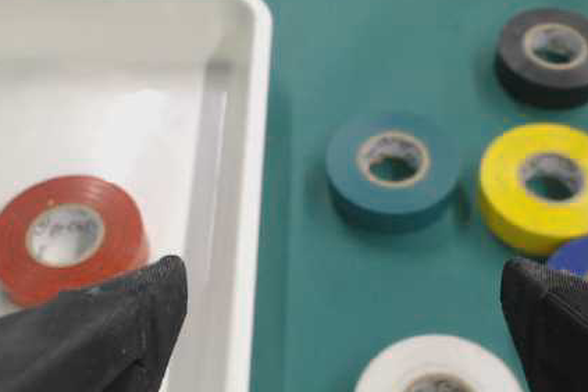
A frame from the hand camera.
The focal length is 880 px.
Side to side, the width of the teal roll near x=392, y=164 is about 7 centimeters.
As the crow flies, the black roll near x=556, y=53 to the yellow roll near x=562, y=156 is 9 centimeters.
